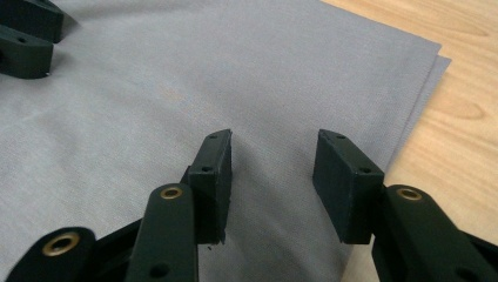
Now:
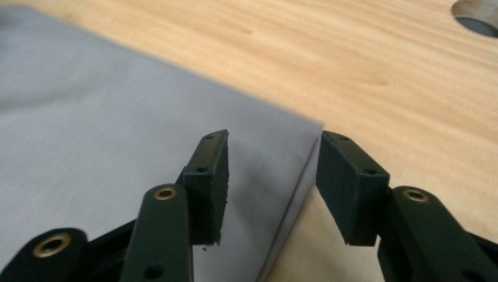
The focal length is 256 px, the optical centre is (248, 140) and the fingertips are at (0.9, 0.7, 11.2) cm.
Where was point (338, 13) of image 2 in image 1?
out of view
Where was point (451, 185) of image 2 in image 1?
out of view
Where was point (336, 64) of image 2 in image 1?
[433, 14]
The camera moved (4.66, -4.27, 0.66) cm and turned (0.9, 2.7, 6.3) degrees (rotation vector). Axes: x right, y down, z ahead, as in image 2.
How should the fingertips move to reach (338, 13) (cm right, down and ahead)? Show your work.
Same point in image 1: out of view, so can't triangulate
Estimated depth: about 19.5 cm
Right of the camera = (x - centre x) * depth / focal length = (338 - 248) * 19.5 / 256 = 6.9 cm
Down from the camera = (y - centre y) * depth / focal length = (13 - 140) * 19.5 / 256 = -9.7 cm
From the fingertips = (right, down, depth) - fingertips = (6.9, -9.7, 19.5) - (0.9, 0.7, 11.2) = (6.0, -10.4, 8.3) cm
If I closed now, would that point be between the fingertips? no
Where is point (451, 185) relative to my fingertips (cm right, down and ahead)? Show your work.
Same point in image 1: out of view, so can't triangulate
Estimated depth: about 12.5 cm
Right of the camera = (x - centre x) * depth / focal length = (451 - 248) * 12.5 / 256 = 9.9 cm
Down from the camera = (y - centre y) * depth / focal length = (185 - 140) * 12.5 / 256 = 2.2 cm
From the fingertips = (right, down, depth) - fingertips = (9.9, 2.2, 12.5) - (0.9, 0.7, 11.2) = (9.0, 1.5, 1.3) cm
If I closed now, would that point be between the fingertips? no
